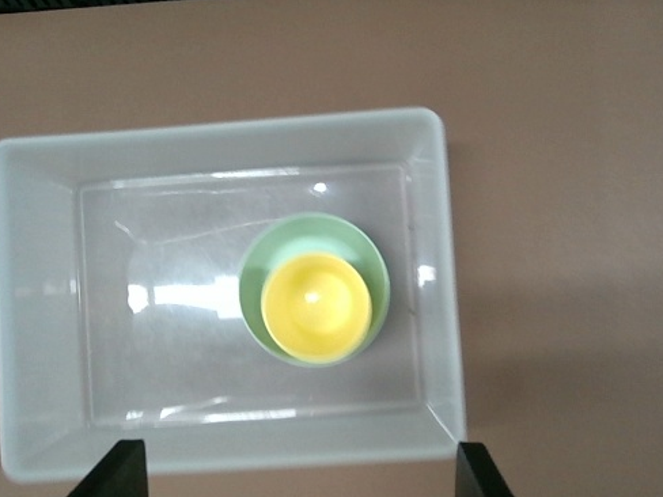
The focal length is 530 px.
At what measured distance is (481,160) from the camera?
46.8cm

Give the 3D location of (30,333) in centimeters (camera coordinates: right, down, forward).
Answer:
(-22.5, 6.4, 39.0)

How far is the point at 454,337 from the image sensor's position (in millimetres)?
351

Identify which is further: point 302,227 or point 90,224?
point 90,224

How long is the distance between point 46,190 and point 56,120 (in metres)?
0.087

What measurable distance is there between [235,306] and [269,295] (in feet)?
0.317

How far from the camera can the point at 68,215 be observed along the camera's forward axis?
45.7cm

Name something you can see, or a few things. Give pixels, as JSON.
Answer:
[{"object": "green bowl", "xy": [269, 337]}, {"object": "clear box", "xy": [33, 167]}]

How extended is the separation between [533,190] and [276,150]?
0.227m

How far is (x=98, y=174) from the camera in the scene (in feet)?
1.468

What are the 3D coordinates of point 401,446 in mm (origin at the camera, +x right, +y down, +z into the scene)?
(49, 139, 361)

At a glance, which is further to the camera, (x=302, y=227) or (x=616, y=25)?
(x=616, y=25)

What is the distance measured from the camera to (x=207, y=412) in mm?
452

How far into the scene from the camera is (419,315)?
452mm

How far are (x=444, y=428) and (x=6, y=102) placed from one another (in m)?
0.471

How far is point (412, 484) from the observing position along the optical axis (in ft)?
1.448

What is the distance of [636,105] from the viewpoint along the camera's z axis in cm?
47.0

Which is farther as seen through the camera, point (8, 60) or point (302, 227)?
point (8, 60)
